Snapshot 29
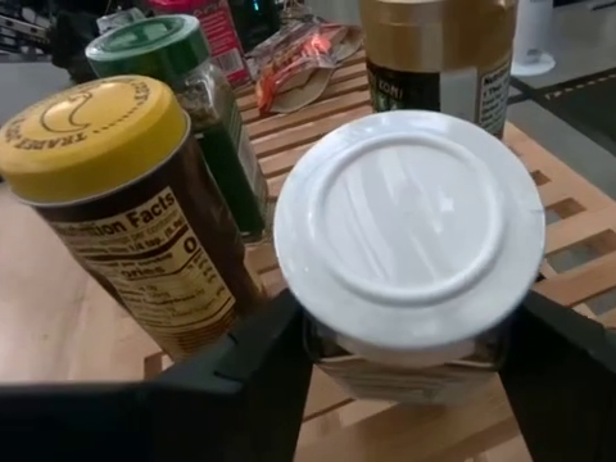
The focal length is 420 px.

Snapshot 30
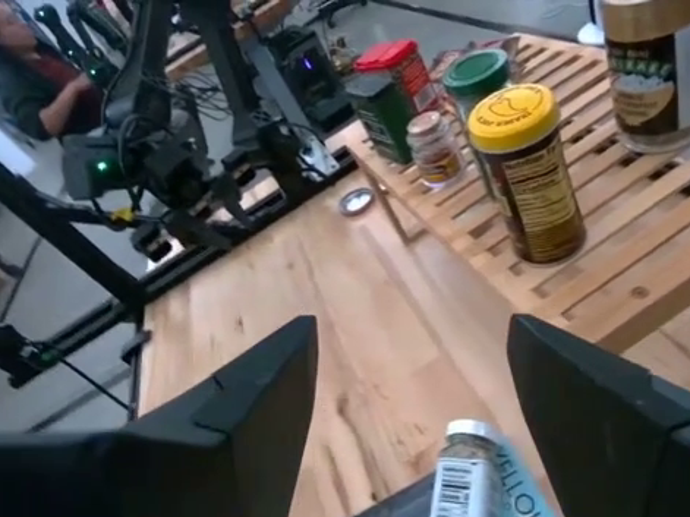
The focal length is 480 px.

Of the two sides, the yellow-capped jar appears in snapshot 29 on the left.
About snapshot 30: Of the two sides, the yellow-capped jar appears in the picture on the right.
